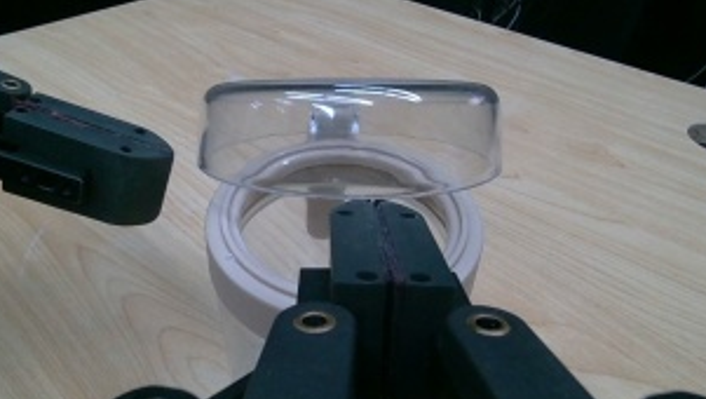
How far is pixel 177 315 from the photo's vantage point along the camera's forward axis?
22.7 cm

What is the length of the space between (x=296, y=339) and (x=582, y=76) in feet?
1.50

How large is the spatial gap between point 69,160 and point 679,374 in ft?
0.81

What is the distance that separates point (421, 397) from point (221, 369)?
0.15m

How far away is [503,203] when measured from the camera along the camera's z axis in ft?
1.01

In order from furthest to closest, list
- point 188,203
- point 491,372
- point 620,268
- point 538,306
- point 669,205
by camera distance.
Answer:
point 669,205
point 188,203
point 620,268
point 538,306
point 491,372

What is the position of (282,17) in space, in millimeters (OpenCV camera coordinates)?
(-74, -188, 536)

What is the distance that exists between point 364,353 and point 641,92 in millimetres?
442

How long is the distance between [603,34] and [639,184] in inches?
54.20

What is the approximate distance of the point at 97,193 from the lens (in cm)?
13.0

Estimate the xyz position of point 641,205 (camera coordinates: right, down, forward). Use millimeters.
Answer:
(173, 4, 313)

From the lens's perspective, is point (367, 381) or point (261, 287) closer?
point (367, 381)

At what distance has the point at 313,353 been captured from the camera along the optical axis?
0.212ft

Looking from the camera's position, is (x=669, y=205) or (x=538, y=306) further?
(x=669, y=205)

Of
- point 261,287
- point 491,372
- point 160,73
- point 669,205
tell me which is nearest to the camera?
point 491,372

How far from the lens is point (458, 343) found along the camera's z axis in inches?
2.69

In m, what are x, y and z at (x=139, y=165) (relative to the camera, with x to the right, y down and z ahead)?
(-0.055, -0.009, 0.128)

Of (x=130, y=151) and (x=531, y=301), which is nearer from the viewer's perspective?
(x=130, y=151)

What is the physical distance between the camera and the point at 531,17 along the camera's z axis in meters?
1.81

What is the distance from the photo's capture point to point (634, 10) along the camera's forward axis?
141.7 cm

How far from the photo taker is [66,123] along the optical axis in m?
0.13

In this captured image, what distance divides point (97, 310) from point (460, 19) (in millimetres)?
466

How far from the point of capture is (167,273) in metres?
0.25
